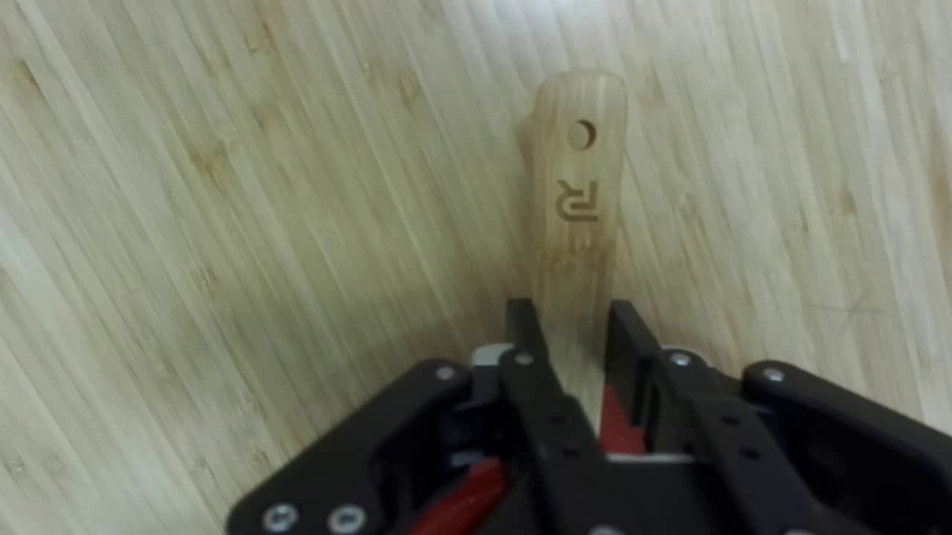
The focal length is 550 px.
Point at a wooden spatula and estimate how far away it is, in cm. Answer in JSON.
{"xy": [580, 116], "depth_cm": 14.2}
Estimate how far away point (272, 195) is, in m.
0.190
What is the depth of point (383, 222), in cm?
19.0
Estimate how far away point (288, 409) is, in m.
0.211
